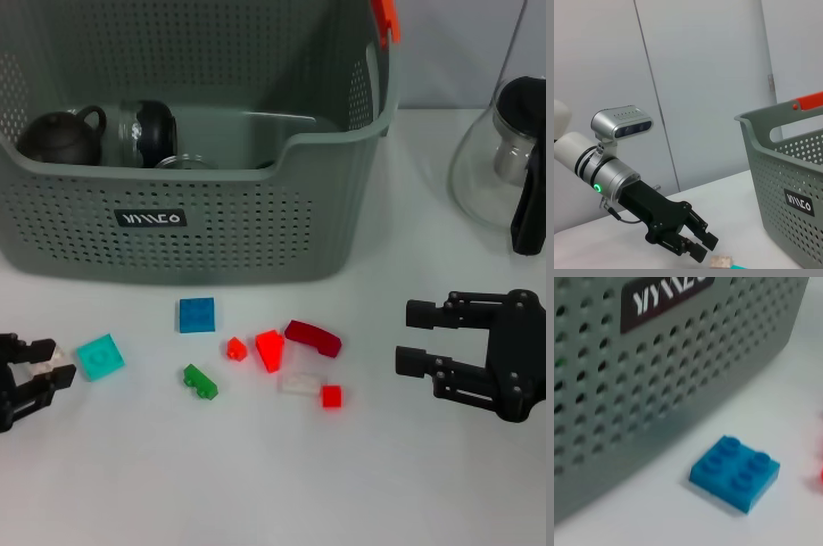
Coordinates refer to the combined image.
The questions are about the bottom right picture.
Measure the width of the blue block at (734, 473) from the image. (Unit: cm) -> 3.2 centimetres.
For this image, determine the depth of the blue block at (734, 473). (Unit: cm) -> 29.8 centimetres.
